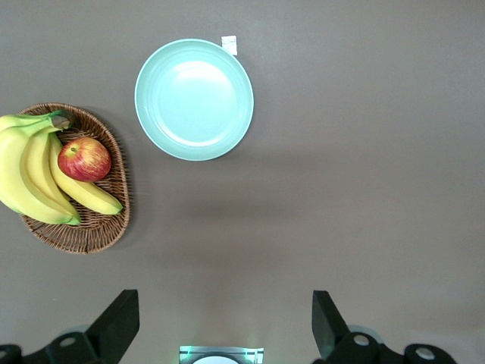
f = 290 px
With the camera turned upside down around its lens axis, which side of the small white tag at <229, 45> would the red-yellow apple be on, right or left? Answer: right
To make the small white tag at <229, 45> bump the red-yellow apple by a sideways shove, should the shove go rightward or leftward, as the camera sees it? Answer: leftward
In pixel coordinates where y counts downward from the top row, which of the red-yellow apple or the small white tag at <229, 45> has the larger y value? Answer: the red-yellow apple
